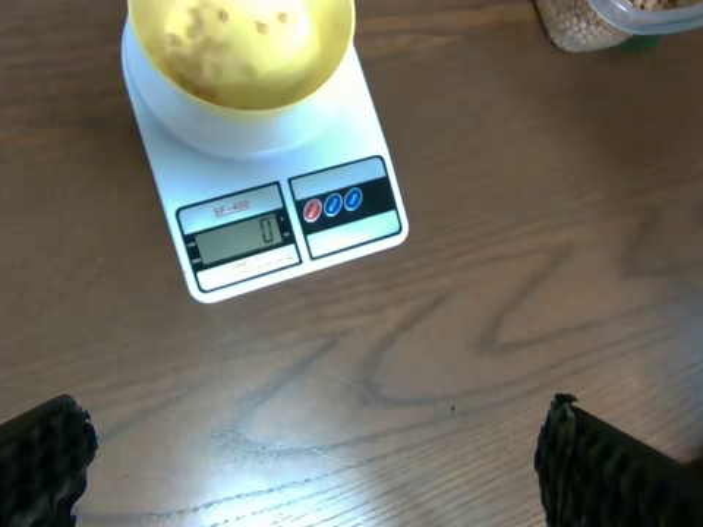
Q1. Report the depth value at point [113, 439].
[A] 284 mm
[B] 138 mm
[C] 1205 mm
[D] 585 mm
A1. [A]

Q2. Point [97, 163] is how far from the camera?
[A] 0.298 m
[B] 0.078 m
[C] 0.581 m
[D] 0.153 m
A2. [A]

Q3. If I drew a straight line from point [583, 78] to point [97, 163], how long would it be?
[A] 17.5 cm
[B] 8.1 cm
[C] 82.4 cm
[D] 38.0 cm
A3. [D]

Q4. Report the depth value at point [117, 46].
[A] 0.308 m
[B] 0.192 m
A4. [A]

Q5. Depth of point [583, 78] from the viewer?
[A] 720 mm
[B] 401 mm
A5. [B]

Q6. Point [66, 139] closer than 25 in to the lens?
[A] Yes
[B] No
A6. [A]

